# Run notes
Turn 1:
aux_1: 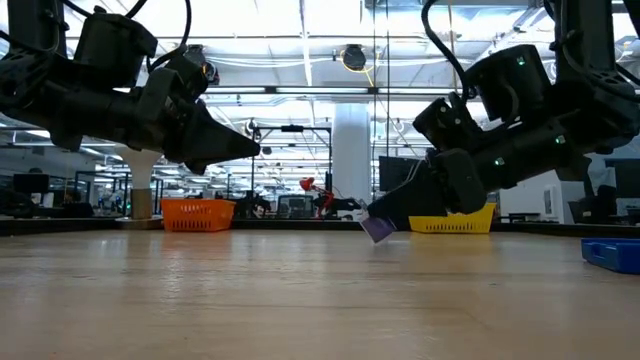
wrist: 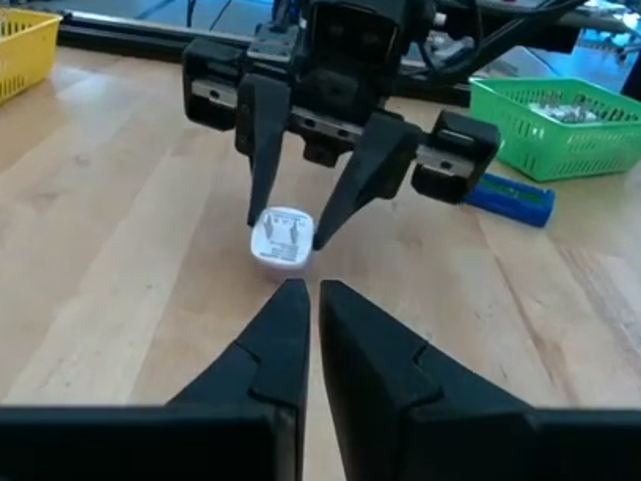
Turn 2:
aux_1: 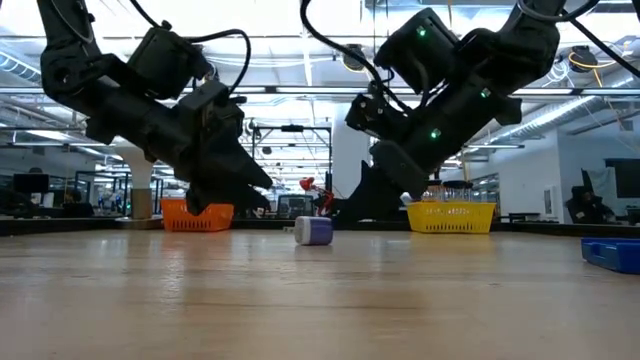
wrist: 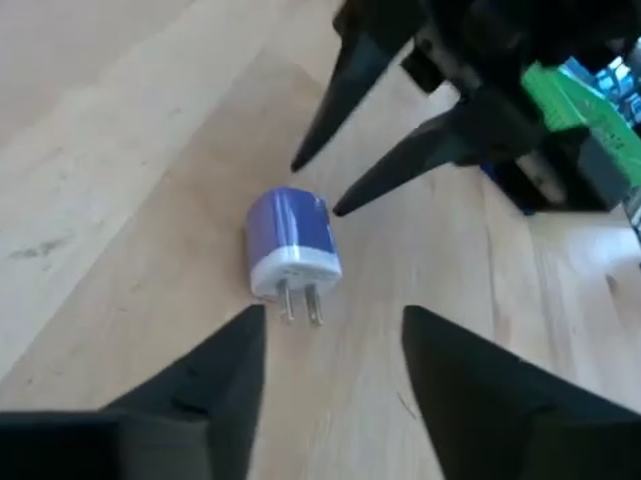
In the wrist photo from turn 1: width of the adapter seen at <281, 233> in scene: 30 mm
